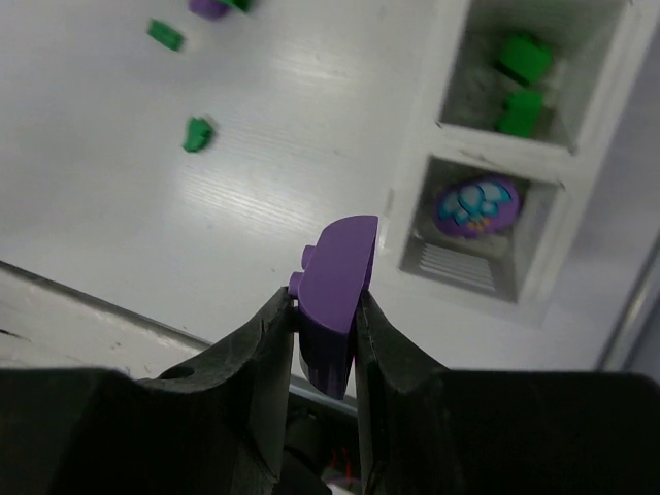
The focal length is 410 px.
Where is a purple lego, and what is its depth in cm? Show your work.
Location: (337, 263)
Edges: (308, 378), (343, 219)
Size in pixels = sqrt((343 - 308)^2 + (378 - 219)^2) = 163 px
Physical size ≈ 5.9 cm
Distance = focal length * physical size / size in pixels = 410 * 5.9 / 163 = 14.8 cm
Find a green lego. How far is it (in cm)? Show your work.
Location: (163, 33)
Edges: (149, 24), (182, 45)
Size in pixels = sqrt((182 - 149)^2 + (45 - 24)^2) = 39 px
Physical size ≈ 3.8 cm
Distance = focal length * physical size / size in pixels = 410 * 3.8 / 39 = 39.9 cm
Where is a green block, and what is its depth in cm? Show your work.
Location: (200, 134)
Edges: (196, 151), (203, 118)
Size in pixels = sqrt((203 - 196)^2 + (151 - 118)^2) = 34 px
Physical size ≈ 3.3 cm
Distance = focal length * physical size / size in pixels = 410 * 3.3 / 34 = 39.8 cm
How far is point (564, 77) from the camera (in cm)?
29.5
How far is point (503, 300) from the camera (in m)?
0.24
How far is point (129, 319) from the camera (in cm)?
49.4
